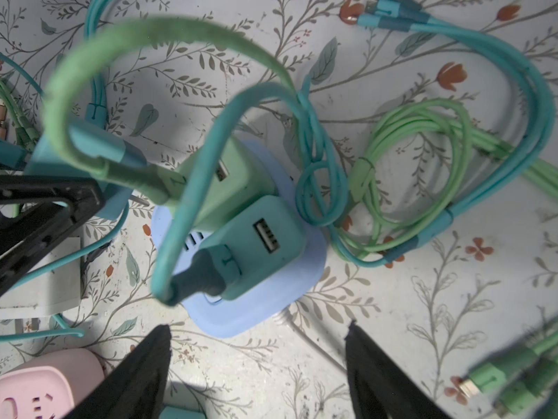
Q: Ranking pixel x=227, y=383 and pixel x=474, y=111 by distance from the camera, which comes out farther?
A: Pixel x=227, y=383.
Q: depth of pixel x=420, y=17
No need to be exact.
A: Around 15 cm.
Q: What's the z-distance of the blue socket seen at x=261, y=304 from the camera? No need to be exact.
A: Around 13 cm.
